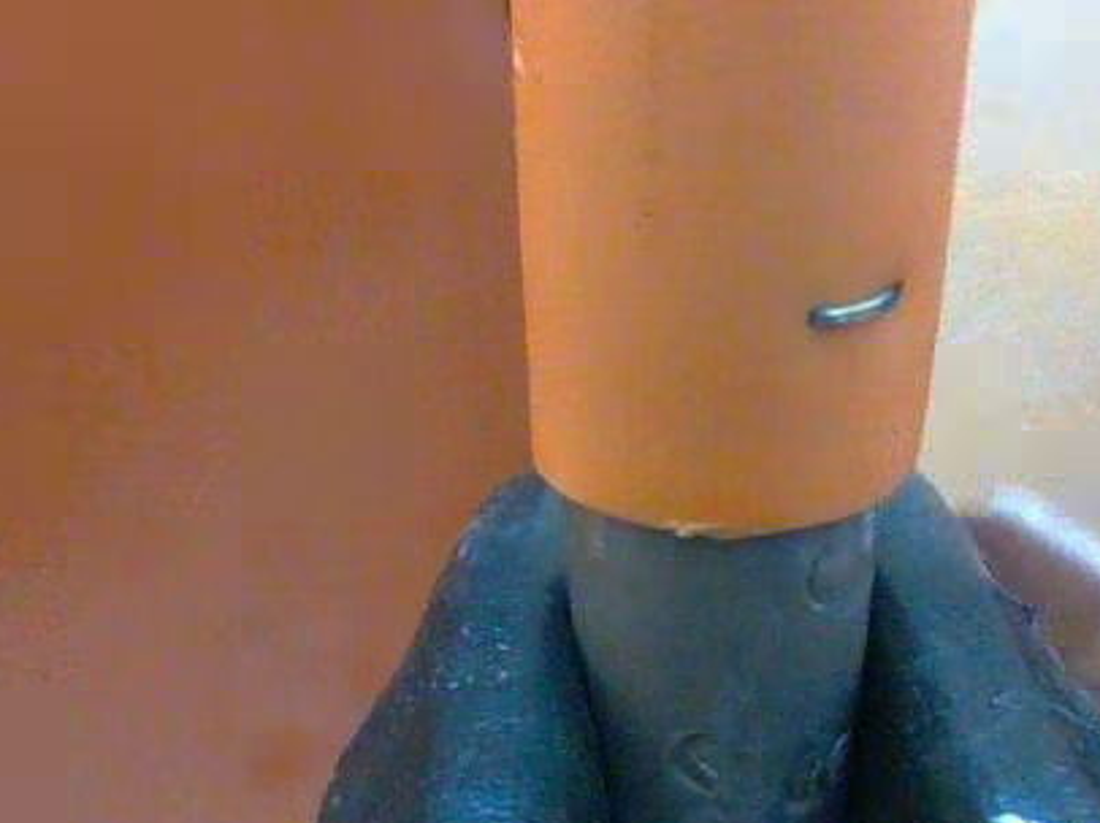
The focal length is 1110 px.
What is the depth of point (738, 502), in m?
0.061
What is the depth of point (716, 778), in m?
0.070
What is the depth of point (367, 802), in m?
0.062
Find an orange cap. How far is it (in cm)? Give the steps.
Position in the image: (819, 60)
Endpoints: (521, 180), (952, 180)
Size in the image = 952 - 521 = 431 px
Real size ≈ 2.3 cm
Depth = focal length · real size / size in the image = 1110 · 2.3 / 431 = 5.9 cm
